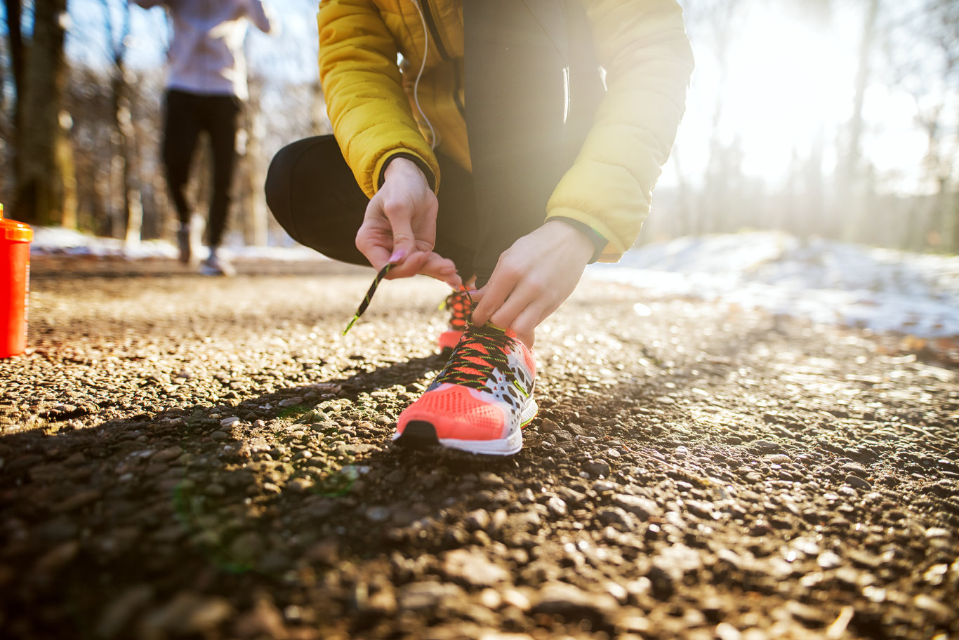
Range to the jacket cuff located at 413,159?
Answer:
approx. 27.8 inches
Please check if the jacket cuff located at 413,159's width goes beyond 4.8 inches. Reply YES or NO.
Answer:
NO
